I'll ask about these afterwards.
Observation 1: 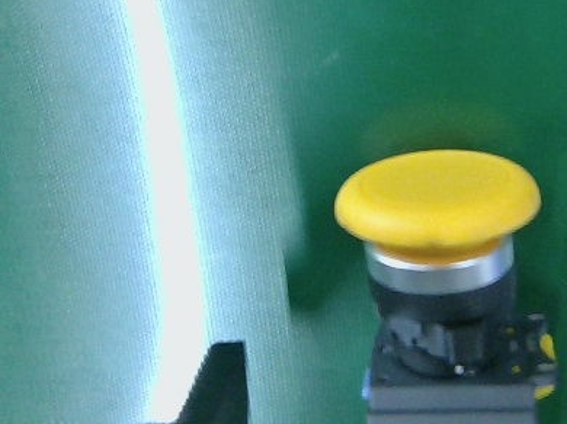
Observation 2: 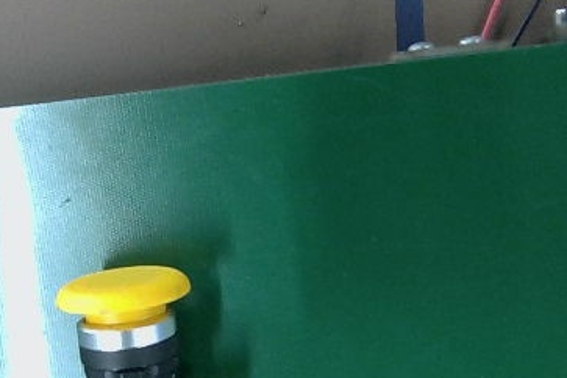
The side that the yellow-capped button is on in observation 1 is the right.
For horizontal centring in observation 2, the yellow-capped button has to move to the right.
